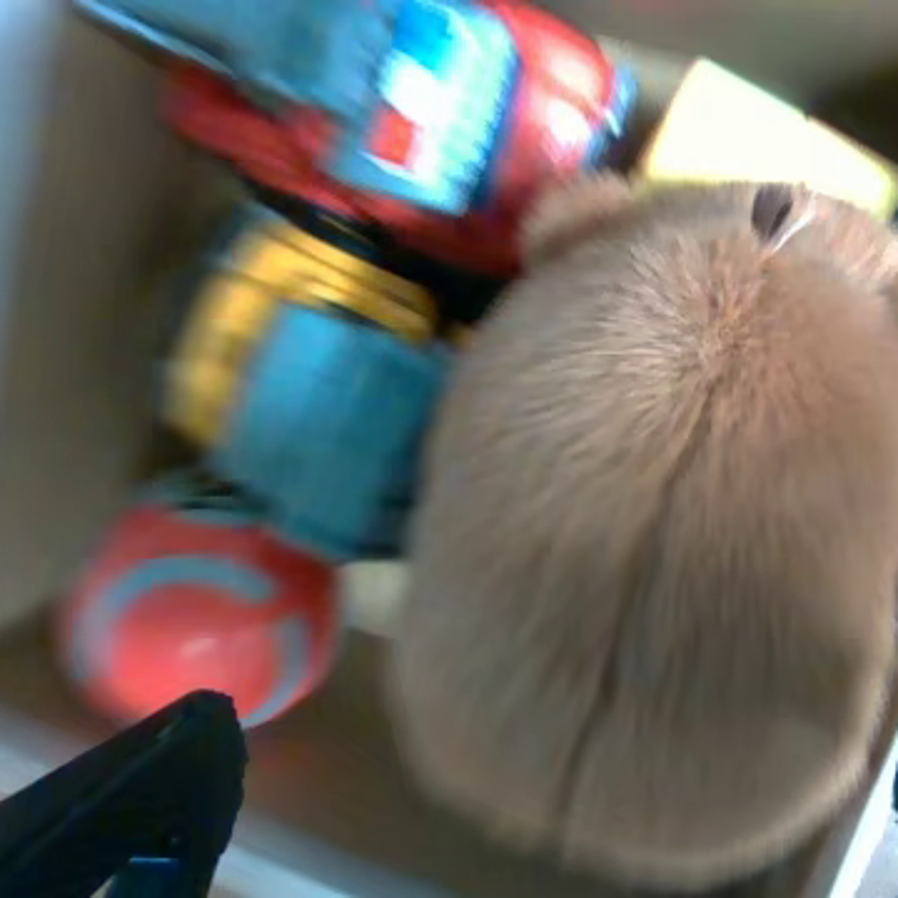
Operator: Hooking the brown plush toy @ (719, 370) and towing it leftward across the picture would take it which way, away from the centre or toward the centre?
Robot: Toward the centre
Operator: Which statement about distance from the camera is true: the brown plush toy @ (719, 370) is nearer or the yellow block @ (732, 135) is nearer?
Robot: The brown plush toy is nearer
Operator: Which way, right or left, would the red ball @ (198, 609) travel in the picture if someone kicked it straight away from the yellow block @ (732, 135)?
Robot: Left
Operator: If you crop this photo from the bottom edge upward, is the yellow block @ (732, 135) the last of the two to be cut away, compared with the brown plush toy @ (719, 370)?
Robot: Yes
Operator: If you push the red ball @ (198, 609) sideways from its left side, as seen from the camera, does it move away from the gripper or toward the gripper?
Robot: Toward the gripper
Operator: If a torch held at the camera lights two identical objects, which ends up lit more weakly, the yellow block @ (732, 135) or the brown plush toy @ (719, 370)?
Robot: The yellow block
